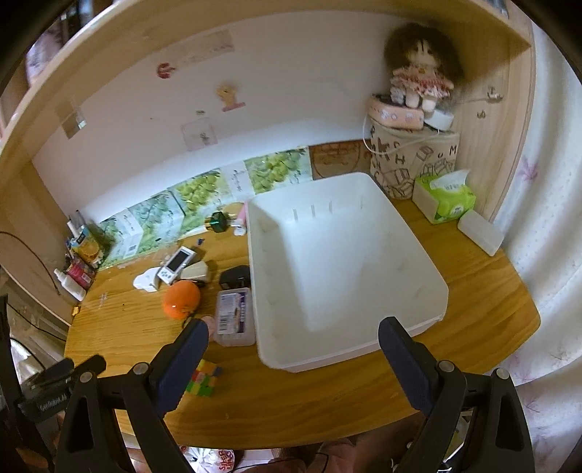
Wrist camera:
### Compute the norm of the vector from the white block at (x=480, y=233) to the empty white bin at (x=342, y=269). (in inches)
~13.8 in

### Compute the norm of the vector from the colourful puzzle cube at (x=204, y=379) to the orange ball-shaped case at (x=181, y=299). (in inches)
~6.3 in

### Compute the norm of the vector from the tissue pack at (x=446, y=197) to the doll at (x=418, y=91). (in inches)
~9.7 in

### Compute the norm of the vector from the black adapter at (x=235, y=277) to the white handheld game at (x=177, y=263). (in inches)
~7.1 in

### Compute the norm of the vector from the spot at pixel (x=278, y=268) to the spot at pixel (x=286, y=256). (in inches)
~1.3 in

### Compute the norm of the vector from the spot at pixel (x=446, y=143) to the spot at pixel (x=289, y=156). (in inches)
~16.6 in

